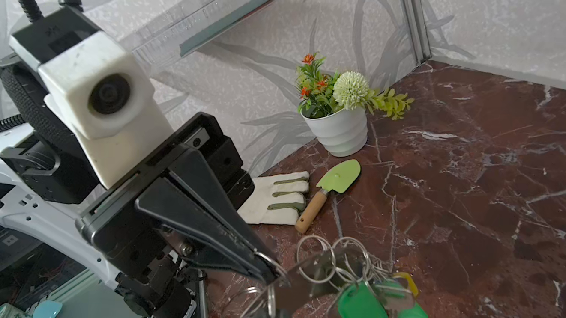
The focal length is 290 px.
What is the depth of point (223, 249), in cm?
14.1
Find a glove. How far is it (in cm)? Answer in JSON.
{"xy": [275, 204], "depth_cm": 60.8}
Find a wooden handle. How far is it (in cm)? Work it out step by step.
Pixel: (320, 197)
Edges: (298, 231), (324, 191)
Apparent span = √((324 − 298)² + (231 − 191)²) = 48 px
Actual span ≈ 8.8 cm
Depth = focal length × actual span / apparent span = 290 × 8.8 / 48 = 53.2 cm
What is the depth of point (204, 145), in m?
0.20
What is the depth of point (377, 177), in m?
0.55
